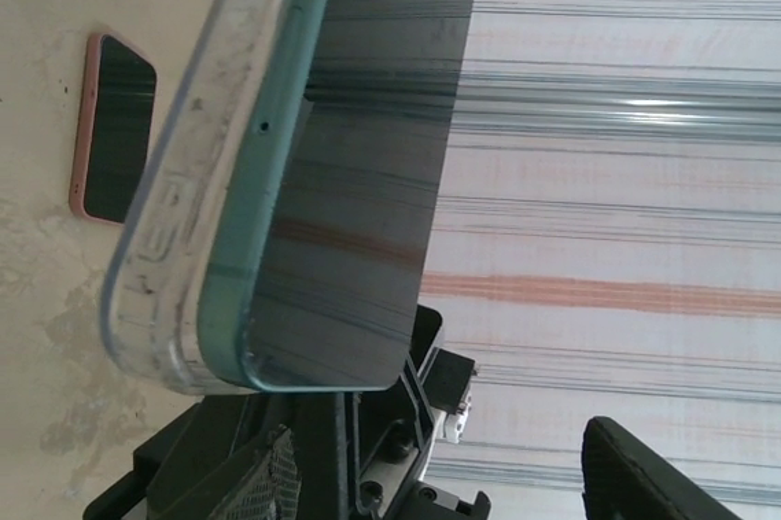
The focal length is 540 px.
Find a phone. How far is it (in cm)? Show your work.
Position in the image: (120, 87)
Opposite edges: (102, 220), (124, 43)
Apparent span = sqrt((124 - 102)**2 + (220 - 43)**2) = 178 px
Physical span ~ 14.9 cm
Distance = focal length * physical span / apparent span = 540 * 14.9 / 178 = 45.2 cm
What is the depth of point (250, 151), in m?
0.073
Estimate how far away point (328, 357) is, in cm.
9.8
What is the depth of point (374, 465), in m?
0.147
